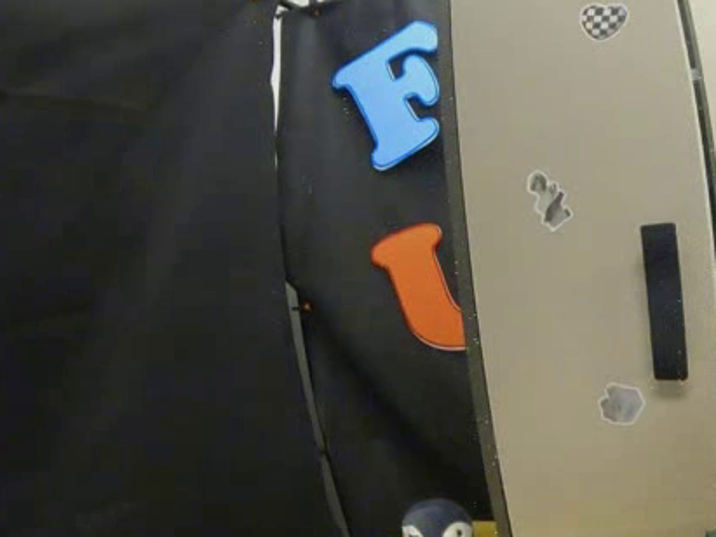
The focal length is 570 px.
the spot at pixel (392, 91) depth from viewpoint - 121.8 cm
closer: the spot at pixel (516, 189) or the spot at pixel (384, 354) - the spot at pixel (516, 189)
the spot at pixel (384, 354) / the spot at pixel (603, 159) distance - 89.7 cm
